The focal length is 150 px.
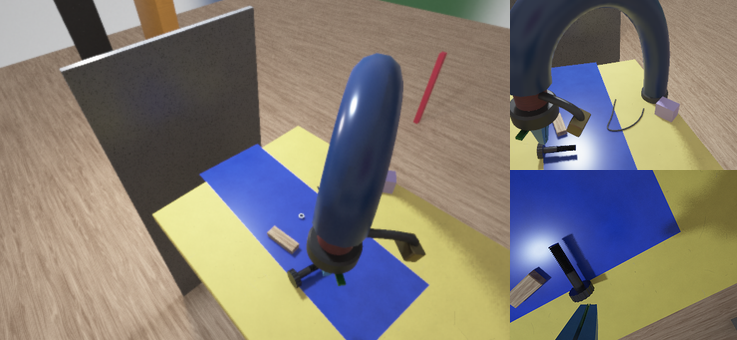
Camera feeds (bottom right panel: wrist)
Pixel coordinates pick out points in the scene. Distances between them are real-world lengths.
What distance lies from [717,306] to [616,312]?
150.3 centimetres

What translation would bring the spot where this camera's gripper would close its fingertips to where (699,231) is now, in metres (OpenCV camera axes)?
(0.141, -0.083, 0.081)

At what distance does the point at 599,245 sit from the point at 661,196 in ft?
0.37

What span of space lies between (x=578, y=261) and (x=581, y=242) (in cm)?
3.3

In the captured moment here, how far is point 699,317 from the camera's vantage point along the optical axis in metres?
1.46

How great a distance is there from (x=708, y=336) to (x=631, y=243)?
1.83 m

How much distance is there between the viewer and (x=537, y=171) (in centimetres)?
18.7

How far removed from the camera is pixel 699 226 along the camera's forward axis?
0.21 meters

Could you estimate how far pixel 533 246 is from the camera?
0.23 m

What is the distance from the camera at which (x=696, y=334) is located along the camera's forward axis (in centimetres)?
155.4

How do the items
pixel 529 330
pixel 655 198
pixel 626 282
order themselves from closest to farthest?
1. pixel 655 198
2. pixel 626 282
3. pixel 529 330

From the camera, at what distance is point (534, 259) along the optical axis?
23.6 cm

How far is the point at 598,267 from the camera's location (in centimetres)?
23.9

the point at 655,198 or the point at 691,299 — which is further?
the point at 691,299

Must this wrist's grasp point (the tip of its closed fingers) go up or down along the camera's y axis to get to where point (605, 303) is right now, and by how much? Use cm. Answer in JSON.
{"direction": "down", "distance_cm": 4.1}

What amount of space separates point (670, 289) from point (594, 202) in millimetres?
185

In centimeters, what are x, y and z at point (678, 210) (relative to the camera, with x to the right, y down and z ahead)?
(7.5, -6.1, 20.3)

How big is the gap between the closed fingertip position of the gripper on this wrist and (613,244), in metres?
0.11

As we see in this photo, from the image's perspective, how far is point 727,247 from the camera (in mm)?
222

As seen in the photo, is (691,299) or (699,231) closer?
(699,231)

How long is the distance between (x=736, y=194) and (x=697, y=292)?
6.29 inches

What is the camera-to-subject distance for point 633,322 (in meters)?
0.28

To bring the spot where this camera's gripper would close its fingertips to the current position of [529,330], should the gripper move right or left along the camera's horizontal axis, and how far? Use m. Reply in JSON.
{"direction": "left", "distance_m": 0.159}

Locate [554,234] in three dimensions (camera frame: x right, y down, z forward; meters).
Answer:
(-0.102, -0.030, 0.219)

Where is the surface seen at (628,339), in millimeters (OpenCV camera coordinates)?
(56, 917, 1596)

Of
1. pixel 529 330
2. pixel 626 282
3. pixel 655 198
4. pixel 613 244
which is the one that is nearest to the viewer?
pixel 655 198
